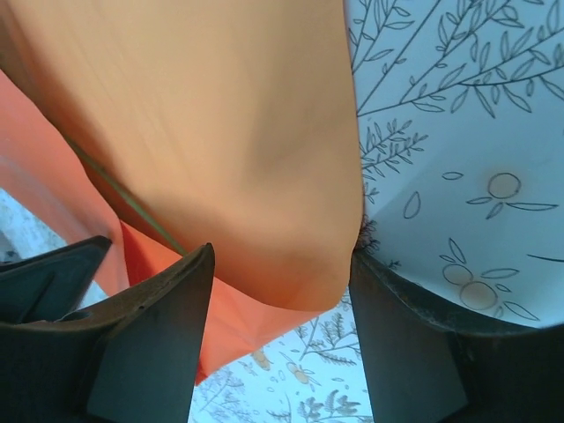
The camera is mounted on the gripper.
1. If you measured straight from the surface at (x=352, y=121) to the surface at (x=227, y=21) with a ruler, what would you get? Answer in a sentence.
They're about 6.7 centimeters apart.
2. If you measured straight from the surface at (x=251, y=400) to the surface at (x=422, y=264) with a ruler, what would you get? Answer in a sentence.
They're about 22.8 centimeters apart.
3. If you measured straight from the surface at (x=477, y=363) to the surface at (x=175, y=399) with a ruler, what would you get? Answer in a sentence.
They're about 8.3 centimeters apart.
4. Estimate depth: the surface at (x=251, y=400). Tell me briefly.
Depth: 29.1 centimeters.
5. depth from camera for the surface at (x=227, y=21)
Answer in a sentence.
It's 13.9 centimeters away.
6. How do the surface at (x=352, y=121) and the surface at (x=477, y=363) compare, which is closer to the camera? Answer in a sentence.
The surface at (x=477, y=363) sits closer.
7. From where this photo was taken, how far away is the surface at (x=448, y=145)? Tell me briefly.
Somewhere near 10.6 centimeters.
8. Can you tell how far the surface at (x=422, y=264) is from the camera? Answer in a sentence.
I'd estimate 13.0 centimeters.
